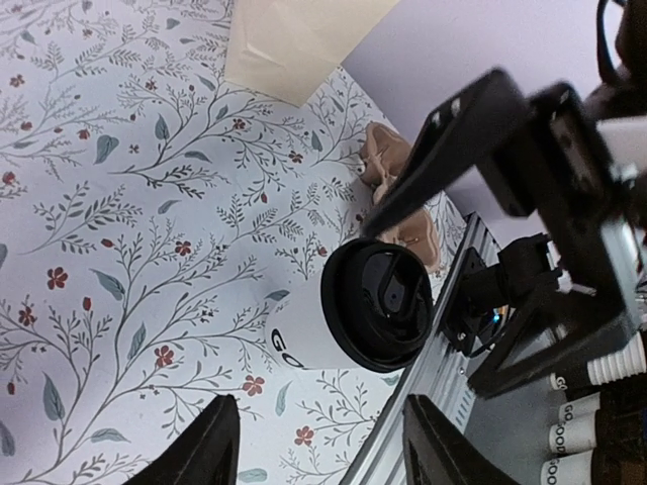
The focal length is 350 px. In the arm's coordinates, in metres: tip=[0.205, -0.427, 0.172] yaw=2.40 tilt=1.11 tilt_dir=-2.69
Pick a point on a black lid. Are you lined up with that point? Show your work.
Black lid: at (376, 288)
Spot straight below the gripper: (181, 409)
Error right in the image: about 0.070 m
Error up in the image: about 0.071 m
Image right, in the arm's axes = (cos(yaw), sin(yaw)) = (cos(2.40), sin(2.40)) = (-0.737, 0.675)
Image up, in the arm's axes = (-sin(yaw), cos(yaw)) = (-0.675, -0.737)
Move = error right * image right + error up * image up = 0.070 * (-0.737, 0.675) + 0.071 * (-0.675, -0.737) = (-0.100, -0.005) m
New position = tip + move = (0.205, -0.427) + (-0.100, -0.005) = (0.105, -0.432) m
Length of the move = sqrt((-0.100)^2 + (-0.005)^2) = 0.100 m
Lined up (within 0.02 m)? 0.100 >= 0.02, so no
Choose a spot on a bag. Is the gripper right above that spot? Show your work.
Bag: at (288, 44)
Spot straight below the gripper: (181, 409)
Error right in the image: about 0.015 m
Error up in the image: about 0.352 m
Image right, in the arm's axes = (cos(yaw), sin(yaw)) = (cos(2.40), sin(2.40)) = (-0.737, 0.675)
Image up, in the arm's axes = (-sin(yaw), cos(yaw)) = (-0.675, -0.737)
Move = error right * image right + error up * image up = 0.015 * (-0.737, 0.675) + 0.352 * (-0.675, -0.737) = (-0.249, -0.249) m
New position = tip + move = (0.205, -0.427) + (-0.249, -0.249) = (-0.044, -0.676) m
Length of the move = sqrt((-0.249)^2 + (-0.249)^2) = 0.352 m
Lined up (within 0.02 m)? 0.352 >= 0.02, so no
